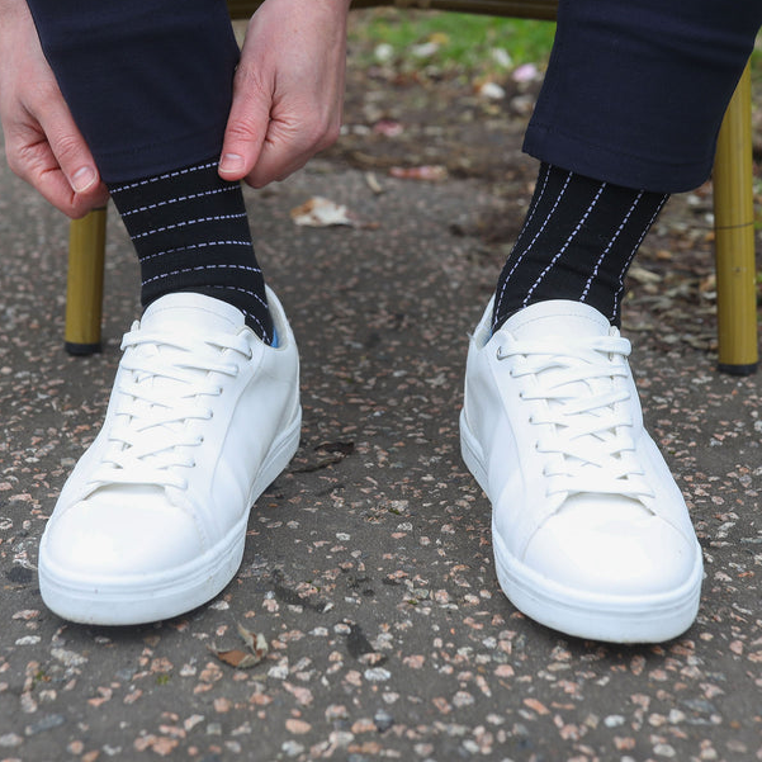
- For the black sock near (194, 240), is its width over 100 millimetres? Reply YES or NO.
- NO.
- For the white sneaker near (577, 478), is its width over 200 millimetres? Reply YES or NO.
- NO.
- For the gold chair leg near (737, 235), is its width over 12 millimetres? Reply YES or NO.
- YES.
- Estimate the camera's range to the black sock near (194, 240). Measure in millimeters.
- 943 millimetres.
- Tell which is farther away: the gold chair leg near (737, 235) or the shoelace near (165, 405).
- The gold chair leg.
